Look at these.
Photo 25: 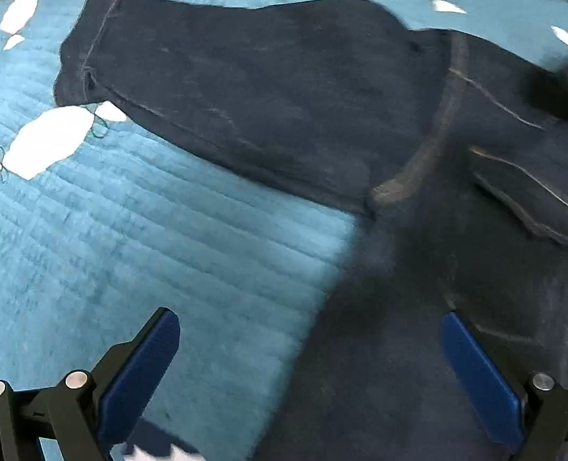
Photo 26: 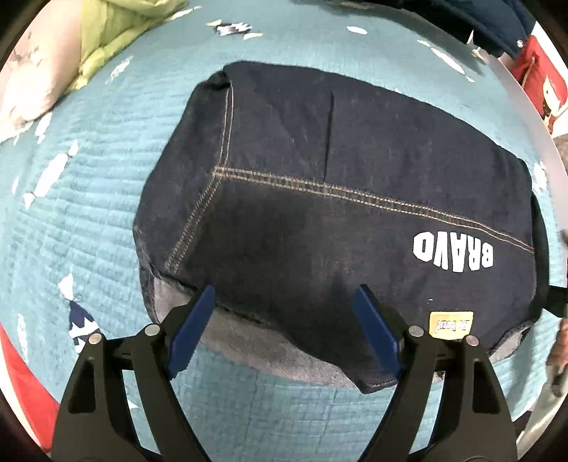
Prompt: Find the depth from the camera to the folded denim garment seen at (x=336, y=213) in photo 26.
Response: 17.6 centimeters

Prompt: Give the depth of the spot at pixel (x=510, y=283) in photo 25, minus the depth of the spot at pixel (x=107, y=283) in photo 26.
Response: 4.6 centimeters

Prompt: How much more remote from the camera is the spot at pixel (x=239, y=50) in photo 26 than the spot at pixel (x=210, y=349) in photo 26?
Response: 11.0 centimeters

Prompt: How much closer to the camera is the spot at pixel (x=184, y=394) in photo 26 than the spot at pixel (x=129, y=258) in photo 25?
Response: 8.2 centimeters

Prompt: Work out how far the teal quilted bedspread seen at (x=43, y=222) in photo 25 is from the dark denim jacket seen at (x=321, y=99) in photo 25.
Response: 25.6 centimeters

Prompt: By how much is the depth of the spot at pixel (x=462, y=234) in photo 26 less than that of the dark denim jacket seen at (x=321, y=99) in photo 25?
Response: 7.8 centimeters

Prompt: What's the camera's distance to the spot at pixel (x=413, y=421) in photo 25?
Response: 19.5 centimeters

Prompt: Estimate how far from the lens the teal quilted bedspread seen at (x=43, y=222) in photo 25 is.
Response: 22.4 centimeters

